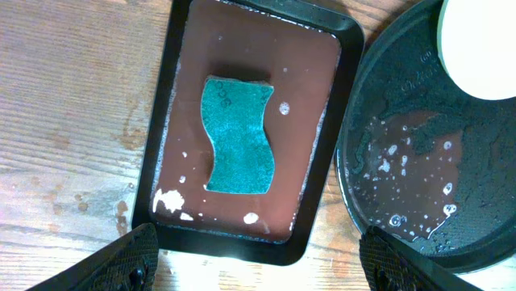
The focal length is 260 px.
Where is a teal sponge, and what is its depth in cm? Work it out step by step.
Pixel: (238, 132)
Endpoints: (237, 79), (238, 193)
Size in the image = sqrt((238 - 237)^2 + (193 - 79)^2) = 114 px
True size: about 11.7 cm
Depth = focal length * true size / size in the image = 260 * 11.7 / 114 = 26.7 cm
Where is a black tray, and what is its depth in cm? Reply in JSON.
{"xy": [348, 50], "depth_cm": 29.0}
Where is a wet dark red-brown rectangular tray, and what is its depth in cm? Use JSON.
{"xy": [314, 81], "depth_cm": 29.8}
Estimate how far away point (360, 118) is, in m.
0.311
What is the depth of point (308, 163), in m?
0.315
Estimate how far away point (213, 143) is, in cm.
27.0
